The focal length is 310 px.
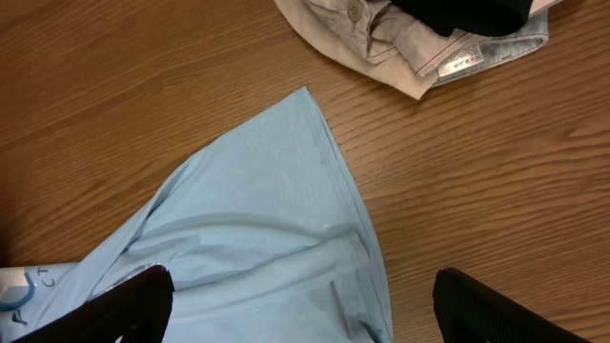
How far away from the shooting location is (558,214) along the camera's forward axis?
30.3 cm

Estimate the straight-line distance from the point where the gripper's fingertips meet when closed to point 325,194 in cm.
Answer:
24.6

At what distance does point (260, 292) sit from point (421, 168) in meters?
0.222

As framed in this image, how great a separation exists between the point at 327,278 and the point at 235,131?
194 mm

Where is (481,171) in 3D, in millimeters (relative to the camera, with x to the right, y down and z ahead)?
(185, 1, 317)

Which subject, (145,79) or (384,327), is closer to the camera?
(384,327)

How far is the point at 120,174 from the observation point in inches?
14.96

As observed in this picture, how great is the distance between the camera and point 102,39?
0.397 metres

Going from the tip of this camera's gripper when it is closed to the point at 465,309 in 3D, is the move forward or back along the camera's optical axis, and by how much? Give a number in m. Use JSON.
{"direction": "back", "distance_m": 0.018}

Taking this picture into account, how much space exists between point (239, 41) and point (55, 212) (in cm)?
31.9

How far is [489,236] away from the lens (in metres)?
0.312

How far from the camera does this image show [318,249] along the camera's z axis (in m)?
0.336

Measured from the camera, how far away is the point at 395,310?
0.321 meters

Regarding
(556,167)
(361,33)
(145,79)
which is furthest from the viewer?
(145,79)

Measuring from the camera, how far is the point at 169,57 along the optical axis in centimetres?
38.0

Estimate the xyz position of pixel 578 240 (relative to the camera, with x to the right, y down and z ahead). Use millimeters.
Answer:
(269, 69, 299)

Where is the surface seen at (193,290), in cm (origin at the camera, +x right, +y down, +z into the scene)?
(-12.6, 13.9, 35.6)

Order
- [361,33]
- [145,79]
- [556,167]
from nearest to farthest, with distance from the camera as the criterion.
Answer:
[361,33] → [556,167] → [145,79]

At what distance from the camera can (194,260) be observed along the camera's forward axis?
35.8 cm

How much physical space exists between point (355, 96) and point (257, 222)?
178 millimetres

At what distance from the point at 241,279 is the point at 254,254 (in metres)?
0.031

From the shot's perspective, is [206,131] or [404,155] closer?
[404,155]

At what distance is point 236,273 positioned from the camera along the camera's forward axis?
35.0cm

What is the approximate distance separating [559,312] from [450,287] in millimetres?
316

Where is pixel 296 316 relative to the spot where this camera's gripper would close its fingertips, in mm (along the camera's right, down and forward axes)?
(-6, 125, 241)

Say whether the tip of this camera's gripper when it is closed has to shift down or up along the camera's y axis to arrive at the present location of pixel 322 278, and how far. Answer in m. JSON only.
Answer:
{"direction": "down", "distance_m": 0.083}

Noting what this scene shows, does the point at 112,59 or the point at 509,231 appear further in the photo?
the point at 112,59
